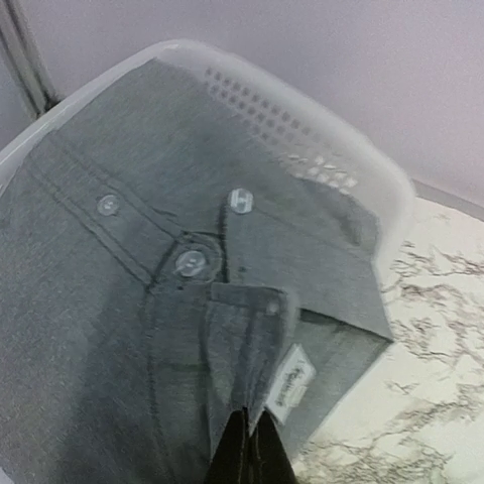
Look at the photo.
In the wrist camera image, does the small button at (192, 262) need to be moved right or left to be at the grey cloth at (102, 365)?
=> left
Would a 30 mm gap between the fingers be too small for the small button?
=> no
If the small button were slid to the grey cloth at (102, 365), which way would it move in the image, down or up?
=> down
